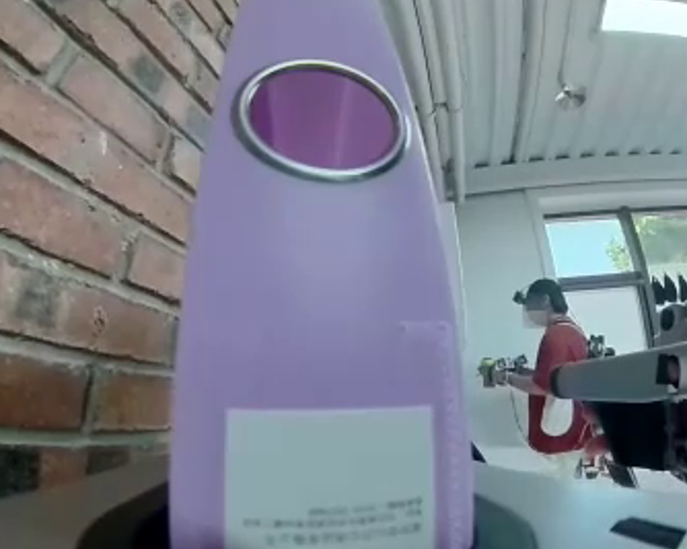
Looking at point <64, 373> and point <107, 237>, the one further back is point <107, 237>.
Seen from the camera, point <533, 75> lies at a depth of 174 cm.
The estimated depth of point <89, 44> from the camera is 18 cm.
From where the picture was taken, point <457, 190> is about 237 cm away.
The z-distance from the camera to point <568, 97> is 145 cm.
